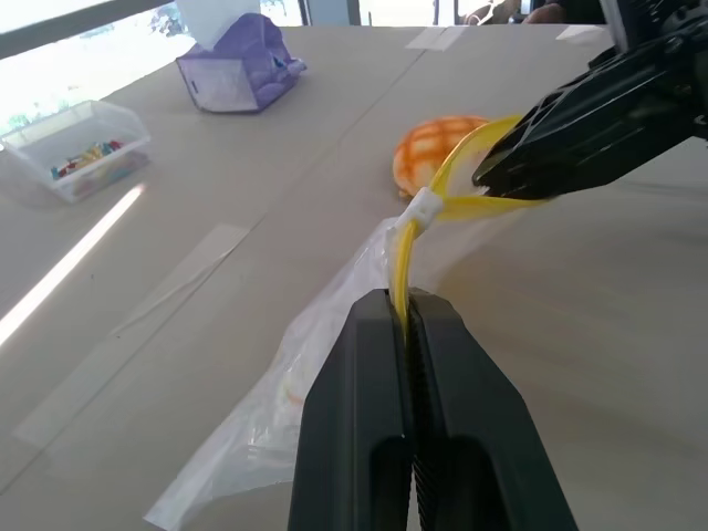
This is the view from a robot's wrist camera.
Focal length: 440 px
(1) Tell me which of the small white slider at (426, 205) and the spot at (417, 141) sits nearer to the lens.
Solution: small white slider at (426, 205)
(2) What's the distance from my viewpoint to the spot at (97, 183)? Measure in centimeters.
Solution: 39.8
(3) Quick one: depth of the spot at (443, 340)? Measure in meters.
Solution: 0.072
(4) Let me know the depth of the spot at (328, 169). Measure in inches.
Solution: 14.3
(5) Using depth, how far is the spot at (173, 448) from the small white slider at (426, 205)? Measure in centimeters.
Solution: 16.3
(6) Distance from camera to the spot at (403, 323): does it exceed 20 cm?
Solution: Nope.
